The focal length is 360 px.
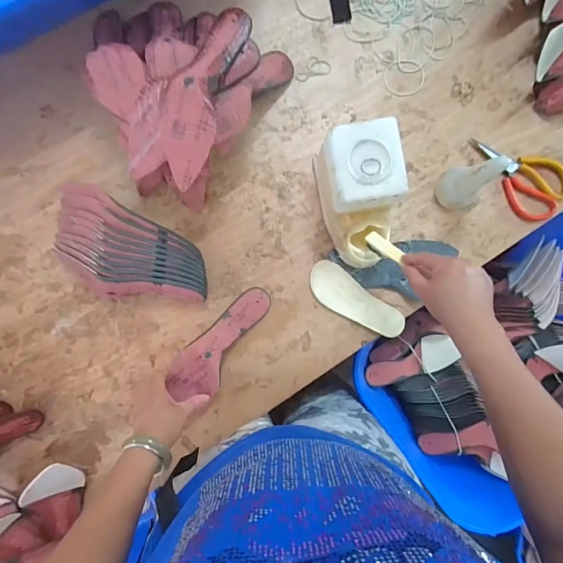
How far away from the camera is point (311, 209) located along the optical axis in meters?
0.63

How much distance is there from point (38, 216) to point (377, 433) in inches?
26.73

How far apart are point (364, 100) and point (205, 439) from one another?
0.66 meters

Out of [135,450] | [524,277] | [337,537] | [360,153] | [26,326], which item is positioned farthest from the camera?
[524,277]

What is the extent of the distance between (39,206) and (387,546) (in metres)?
0.69

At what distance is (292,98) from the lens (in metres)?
0.64

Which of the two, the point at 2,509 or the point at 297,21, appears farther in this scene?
the point at 297,21

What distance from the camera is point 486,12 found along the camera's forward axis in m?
0.65

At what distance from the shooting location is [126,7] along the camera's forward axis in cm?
62.5

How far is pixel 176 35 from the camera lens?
1.880ft

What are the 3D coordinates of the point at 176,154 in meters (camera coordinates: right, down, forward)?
(-0.148, -0.178, 0.506)

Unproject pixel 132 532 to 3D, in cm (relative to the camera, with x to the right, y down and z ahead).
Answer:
(-16.9, 28.5, 38.9)

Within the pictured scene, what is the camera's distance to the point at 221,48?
1.677ft

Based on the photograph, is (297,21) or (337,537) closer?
(337,537)

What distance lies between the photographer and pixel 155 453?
0.47 metres

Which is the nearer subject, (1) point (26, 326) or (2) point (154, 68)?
(2) point (154, 68)

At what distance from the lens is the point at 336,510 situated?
24.5cm

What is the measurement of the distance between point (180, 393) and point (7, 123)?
538mm

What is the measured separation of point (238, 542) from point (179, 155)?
0.46m

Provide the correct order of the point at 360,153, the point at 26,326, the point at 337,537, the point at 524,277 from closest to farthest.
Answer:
the point at 337,537, the point at 360,153, the point at 26,326, the point at 524,277

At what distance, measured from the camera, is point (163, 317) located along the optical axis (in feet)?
2.01

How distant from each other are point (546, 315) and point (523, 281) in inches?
4.34

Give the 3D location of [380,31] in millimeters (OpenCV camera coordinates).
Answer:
(174, -437, 643)
